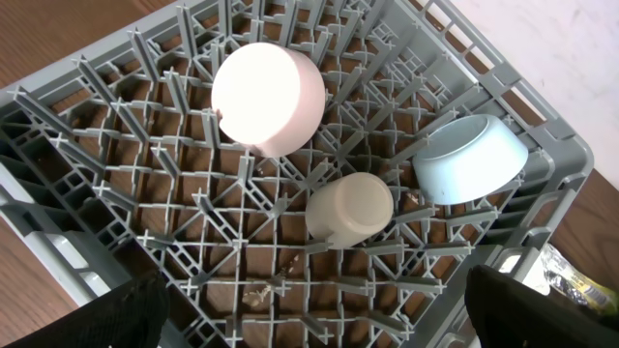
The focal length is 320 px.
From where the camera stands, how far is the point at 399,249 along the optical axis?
35.2 centimetres

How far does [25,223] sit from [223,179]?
172 mm

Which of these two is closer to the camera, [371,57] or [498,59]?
[498,59]

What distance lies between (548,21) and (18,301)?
0.681 metres

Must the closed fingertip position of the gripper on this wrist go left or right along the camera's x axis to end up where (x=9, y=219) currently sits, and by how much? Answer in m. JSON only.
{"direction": "left", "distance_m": 0.215}

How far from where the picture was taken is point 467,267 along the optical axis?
37.4cm

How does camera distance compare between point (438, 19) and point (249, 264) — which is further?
point (438, 19)

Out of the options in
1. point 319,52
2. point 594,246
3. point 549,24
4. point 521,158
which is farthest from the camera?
point 594,246

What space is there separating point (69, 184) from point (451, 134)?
401mm

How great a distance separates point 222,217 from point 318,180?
116 millimetres

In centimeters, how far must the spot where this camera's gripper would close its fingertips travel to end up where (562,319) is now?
6.1

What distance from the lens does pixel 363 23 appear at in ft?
1.462

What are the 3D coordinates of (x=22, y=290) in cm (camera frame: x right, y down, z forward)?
(-27.5, 11.1, 29.6)

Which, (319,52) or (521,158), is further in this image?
(319,52)

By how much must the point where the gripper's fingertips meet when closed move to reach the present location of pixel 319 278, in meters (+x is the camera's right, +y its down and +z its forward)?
(0.009, 0.085, 0.260)

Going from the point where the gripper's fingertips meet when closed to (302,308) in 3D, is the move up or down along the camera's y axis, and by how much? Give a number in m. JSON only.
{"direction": "down", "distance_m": 0.113}

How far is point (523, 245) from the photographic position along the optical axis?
34.2 centimetres

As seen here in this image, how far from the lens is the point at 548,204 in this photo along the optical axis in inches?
14.36

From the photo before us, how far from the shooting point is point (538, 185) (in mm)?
411

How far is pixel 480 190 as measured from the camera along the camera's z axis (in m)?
0.302

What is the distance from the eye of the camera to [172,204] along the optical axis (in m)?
0.326

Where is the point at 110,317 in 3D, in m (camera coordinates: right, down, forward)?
(-0.046, 0.032, 0.070)

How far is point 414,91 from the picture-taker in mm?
434

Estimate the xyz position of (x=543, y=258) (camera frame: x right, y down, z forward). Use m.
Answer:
(0.302, 0.110, 0.407)

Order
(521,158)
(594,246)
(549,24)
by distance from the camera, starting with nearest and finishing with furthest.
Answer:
(521,158), (549,24), (594,246)

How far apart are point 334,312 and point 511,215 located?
258 mm

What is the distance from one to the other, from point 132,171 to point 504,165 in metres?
0.370
